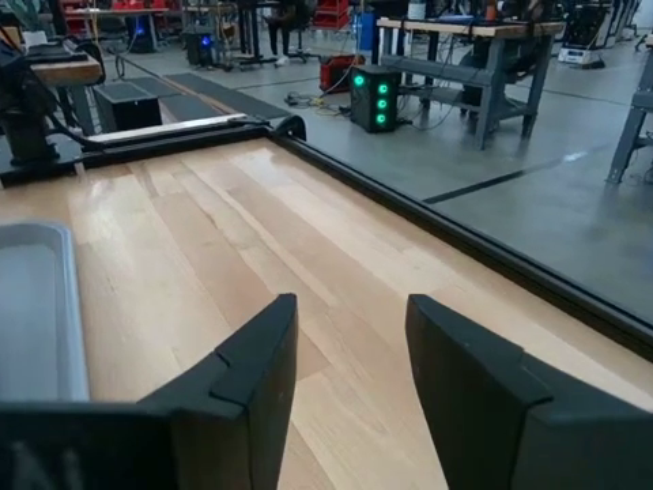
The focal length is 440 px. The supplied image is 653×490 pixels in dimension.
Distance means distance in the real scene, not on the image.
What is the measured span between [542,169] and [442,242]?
2982mm

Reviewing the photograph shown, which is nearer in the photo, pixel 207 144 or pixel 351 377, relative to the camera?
pixel 351 377

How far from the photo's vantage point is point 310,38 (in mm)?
5998

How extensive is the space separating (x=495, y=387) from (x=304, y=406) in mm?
235

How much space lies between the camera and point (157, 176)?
63.0 cm

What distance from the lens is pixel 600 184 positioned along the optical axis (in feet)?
9.327

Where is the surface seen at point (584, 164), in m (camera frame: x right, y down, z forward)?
(1.842, -0.579, 3.156)

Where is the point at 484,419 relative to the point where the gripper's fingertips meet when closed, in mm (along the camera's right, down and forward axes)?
(19, 10, -40)

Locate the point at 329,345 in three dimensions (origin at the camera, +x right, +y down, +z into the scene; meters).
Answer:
(0.002, 0.076, 0.333)

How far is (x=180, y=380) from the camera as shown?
64 millimetres

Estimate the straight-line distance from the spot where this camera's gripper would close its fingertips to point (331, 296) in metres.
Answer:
0.280

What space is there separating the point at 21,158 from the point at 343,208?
484 mm

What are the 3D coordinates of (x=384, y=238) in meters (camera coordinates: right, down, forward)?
(0.062, -0.007, 0.477)

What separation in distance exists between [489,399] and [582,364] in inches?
12.17

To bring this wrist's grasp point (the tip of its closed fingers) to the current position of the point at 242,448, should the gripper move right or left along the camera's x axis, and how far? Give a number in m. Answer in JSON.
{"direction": "left", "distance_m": 0.018}

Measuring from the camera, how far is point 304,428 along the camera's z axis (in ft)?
0.880

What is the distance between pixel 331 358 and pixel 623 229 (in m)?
2.539

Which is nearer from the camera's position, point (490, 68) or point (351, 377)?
point (351, 377)

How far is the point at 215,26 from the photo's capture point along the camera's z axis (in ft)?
17.520

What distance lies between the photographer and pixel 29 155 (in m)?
0.624

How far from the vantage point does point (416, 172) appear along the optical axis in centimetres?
296.5

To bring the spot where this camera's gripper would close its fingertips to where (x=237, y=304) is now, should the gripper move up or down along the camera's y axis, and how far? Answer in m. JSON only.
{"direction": "down", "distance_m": 0.033}

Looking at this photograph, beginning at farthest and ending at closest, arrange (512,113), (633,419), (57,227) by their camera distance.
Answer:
(512,113) → (57,227) → (633,419)

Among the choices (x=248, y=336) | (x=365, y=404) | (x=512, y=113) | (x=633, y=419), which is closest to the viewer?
(x=633, y=419)

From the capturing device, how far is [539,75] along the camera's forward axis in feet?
11.470

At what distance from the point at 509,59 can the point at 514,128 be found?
0.734m

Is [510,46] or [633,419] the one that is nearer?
[633,419]
